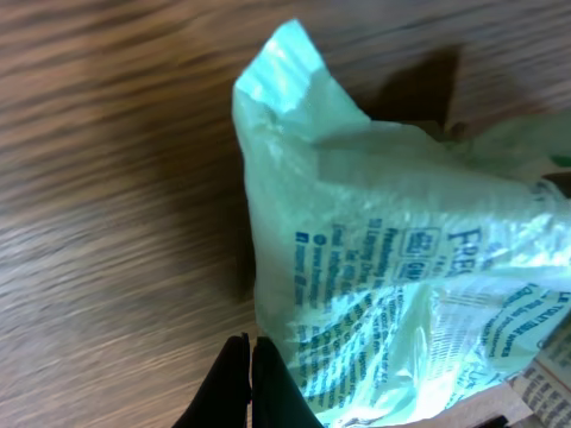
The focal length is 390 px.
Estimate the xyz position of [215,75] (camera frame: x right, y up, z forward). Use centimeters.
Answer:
(-1.2, 2.3, 6.3)

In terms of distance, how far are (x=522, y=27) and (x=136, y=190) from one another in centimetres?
8.6

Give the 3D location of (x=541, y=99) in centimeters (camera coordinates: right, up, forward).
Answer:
(6.4, 2.9, 10.2)

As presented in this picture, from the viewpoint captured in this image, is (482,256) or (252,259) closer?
(482,256)

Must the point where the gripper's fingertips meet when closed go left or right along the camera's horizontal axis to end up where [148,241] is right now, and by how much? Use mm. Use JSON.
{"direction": "left", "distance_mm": 20}

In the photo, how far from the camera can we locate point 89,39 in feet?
0.17

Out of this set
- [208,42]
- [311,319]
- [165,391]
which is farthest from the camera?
[165,391]

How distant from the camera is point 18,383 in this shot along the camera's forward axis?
0.09 metres

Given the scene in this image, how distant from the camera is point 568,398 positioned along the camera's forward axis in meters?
0.11

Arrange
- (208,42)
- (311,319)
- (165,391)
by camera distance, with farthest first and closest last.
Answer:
(165,391), (311,319), (208,42)

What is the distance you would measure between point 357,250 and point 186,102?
4.0cm

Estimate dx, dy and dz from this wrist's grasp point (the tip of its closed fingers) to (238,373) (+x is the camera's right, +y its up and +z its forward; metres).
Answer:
(0.000, 0.004, -0.022)

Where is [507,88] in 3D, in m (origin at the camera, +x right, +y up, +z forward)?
(0.052, 0.029, 0.094)

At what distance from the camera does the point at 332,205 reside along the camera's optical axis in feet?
0.22

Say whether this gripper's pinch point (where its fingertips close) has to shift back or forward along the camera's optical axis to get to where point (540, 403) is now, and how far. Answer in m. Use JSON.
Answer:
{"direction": "forward", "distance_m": 0.021}

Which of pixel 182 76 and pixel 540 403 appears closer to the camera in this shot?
pixel 182 76

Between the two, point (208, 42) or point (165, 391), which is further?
point (165, 391)

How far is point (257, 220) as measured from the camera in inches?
2.88

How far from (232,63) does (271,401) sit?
56mm

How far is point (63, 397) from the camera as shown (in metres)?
0.10

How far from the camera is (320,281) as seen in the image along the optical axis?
0.08m

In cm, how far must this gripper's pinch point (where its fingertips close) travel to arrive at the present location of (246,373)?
1.6

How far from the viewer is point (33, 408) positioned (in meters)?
0.10

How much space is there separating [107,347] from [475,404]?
0.884ft

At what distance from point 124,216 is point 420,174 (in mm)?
55

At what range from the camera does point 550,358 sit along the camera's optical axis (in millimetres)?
110

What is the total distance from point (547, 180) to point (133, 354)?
101 mm
